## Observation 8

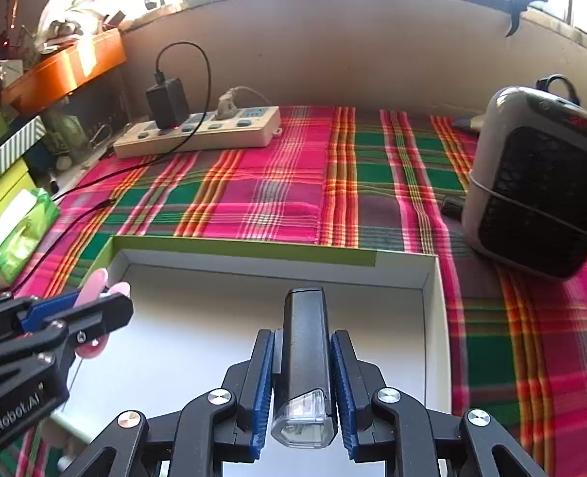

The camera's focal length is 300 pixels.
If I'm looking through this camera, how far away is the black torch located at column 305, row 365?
3.7in
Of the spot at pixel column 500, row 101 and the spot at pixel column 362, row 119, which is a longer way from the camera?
the spot at pixel column 362, row 119
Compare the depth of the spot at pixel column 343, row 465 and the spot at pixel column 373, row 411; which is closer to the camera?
the spot at pixel column 373, row 411
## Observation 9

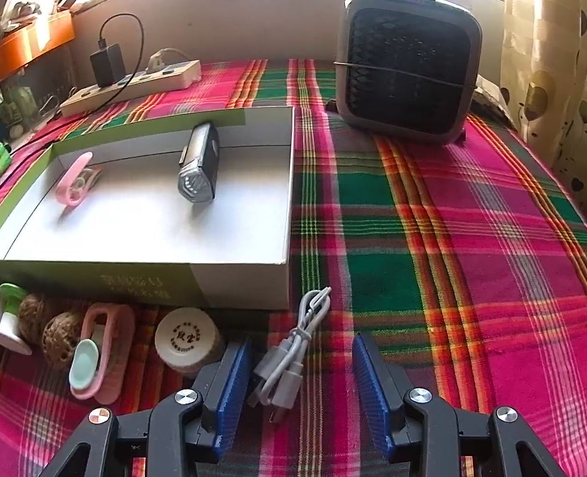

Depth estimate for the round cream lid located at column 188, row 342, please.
4.2in
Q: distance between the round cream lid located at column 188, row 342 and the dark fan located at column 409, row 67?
9.2in
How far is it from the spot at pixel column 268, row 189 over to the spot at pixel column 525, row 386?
7.5in
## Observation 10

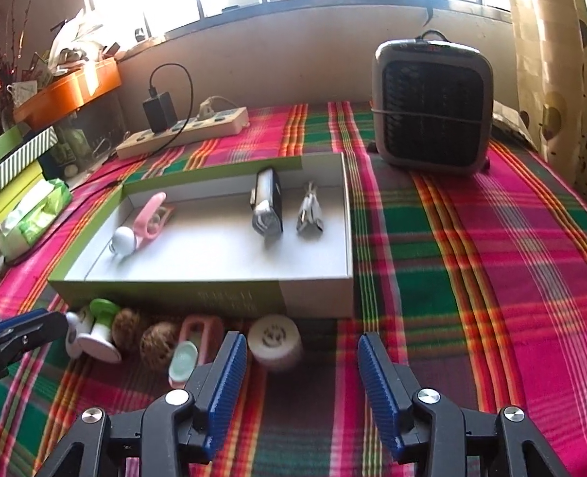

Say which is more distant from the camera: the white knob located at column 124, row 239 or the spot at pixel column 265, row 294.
the white knob located at column 124, row 239
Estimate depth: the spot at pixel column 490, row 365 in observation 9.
4.4in
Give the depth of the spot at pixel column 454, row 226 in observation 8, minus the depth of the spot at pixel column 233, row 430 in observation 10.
4.0in
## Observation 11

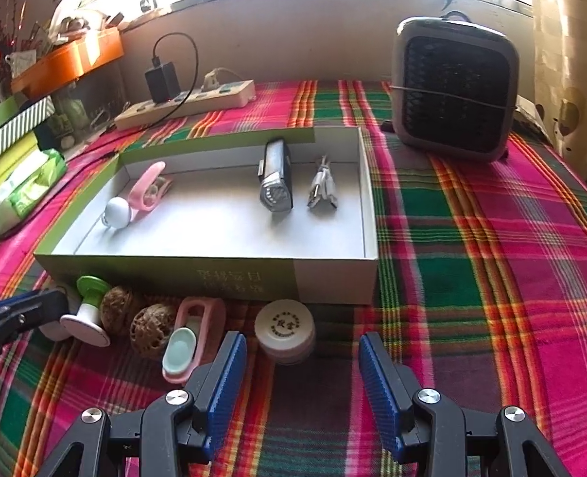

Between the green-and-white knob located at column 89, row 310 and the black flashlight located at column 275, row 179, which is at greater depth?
the black flashlight
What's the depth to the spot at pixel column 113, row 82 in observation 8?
17.8in
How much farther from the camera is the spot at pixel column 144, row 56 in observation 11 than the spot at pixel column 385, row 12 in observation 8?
7.4in
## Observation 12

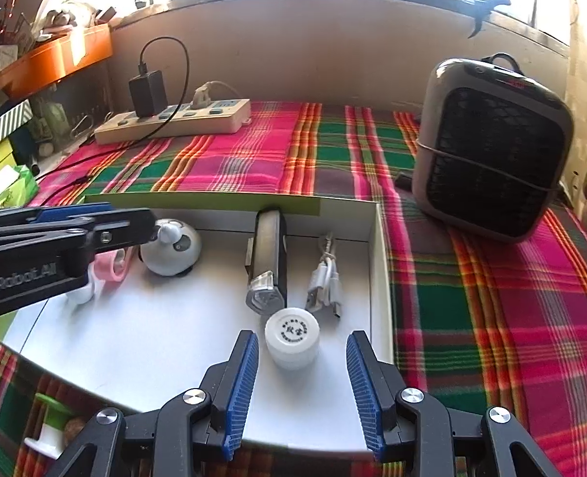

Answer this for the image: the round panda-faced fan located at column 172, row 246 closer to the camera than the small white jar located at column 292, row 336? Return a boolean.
false
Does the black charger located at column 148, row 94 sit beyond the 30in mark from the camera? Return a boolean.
false
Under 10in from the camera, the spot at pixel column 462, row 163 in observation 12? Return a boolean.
true
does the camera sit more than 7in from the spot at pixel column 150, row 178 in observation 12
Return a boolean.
true
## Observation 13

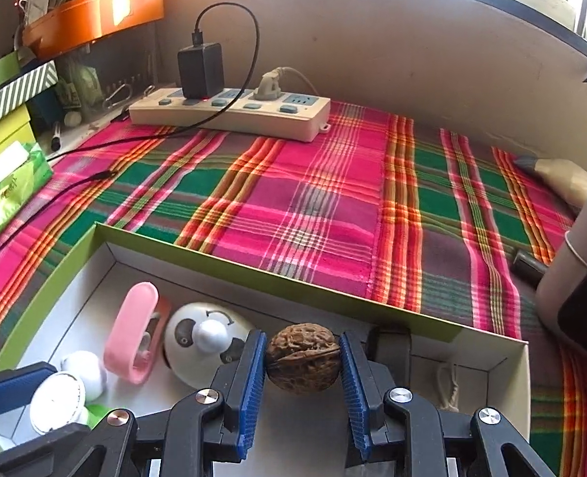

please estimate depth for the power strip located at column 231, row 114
11.6in
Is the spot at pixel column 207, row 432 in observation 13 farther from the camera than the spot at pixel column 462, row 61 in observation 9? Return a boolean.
false
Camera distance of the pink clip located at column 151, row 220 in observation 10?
10.3in
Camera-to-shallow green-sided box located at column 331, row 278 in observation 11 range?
5.4in
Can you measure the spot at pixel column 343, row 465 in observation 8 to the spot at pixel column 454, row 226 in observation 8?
7.9in
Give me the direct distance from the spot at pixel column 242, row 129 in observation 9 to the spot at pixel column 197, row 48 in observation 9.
15.7in
